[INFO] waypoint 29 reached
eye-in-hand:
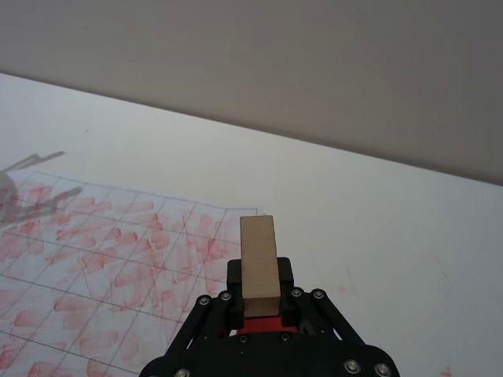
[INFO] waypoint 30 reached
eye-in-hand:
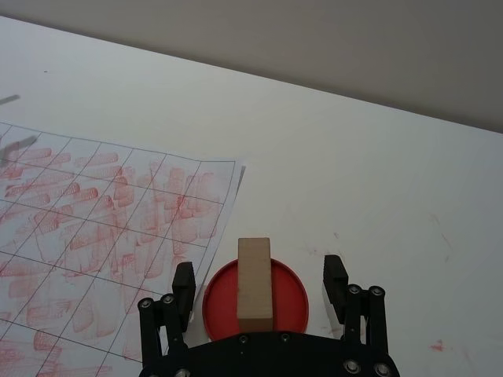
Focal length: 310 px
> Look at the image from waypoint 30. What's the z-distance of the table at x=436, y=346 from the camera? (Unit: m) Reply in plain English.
The distance from the camera to the table at x=436, y=346 is 0.186 m.
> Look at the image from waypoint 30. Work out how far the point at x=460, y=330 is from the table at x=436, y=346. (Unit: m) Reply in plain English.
The 3D distance between the point at x=460, y=330 and the table at x=436, y=346 comes to 0.019 m.
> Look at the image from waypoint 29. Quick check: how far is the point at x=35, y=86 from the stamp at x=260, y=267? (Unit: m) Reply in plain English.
A string stretched from the point at x=35, y=86 to the stamp at x=260, y=267 would measure 0.503 m.
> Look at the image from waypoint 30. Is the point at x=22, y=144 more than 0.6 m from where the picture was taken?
no
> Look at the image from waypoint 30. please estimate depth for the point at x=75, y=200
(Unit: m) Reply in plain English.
From where the picture was taken, the point at x=75, y=200 is about 0.250 m away.
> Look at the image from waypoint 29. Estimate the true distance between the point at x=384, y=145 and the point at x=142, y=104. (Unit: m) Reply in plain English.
The actual distance between the point at x=384, y=145 and the point at x=142, y=104 is close to 0.344 m.
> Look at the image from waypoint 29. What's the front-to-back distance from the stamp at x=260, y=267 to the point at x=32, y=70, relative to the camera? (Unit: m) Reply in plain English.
The difference in camera distance, the point at x=32, y=70 minus the stamp at x=260, y=267, is 0.350 m.
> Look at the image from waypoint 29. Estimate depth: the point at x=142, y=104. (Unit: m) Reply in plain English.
Looking through the camera, the point at x=142, y=104 is about 0.463 m away.
